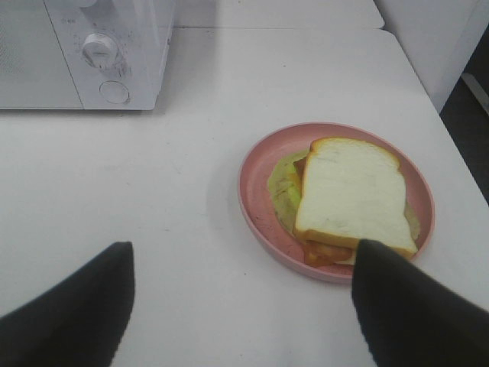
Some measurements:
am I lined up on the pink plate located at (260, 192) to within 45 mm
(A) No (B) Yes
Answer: (A)
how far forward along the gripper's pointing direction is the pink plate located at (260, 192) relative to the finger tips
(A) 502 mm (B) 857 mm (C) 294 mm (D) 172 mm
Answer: (C)
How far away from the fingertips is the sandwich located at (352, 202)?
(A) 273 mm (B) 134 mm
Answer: (A)
